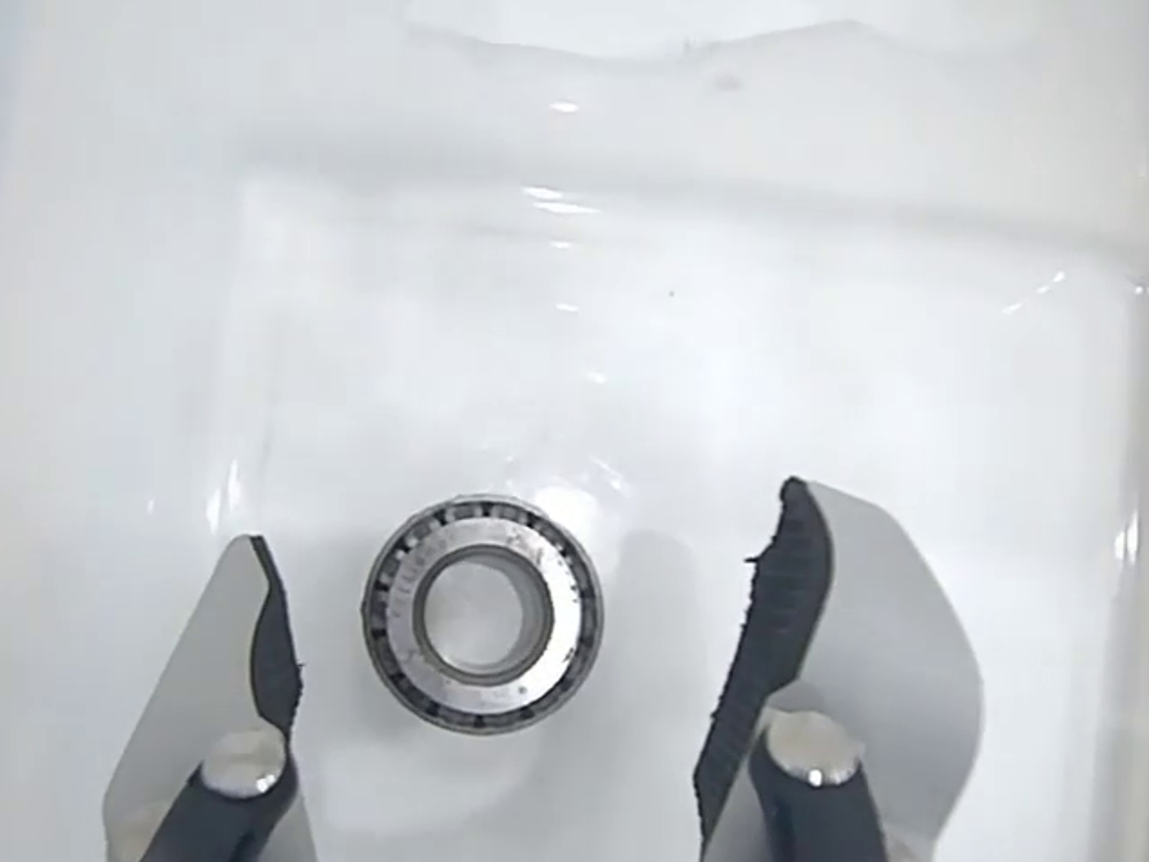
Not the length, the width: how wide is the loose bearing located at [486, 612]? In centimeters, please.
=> 3.9
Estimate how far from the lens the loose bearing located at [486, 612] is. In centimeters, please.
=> 14.8
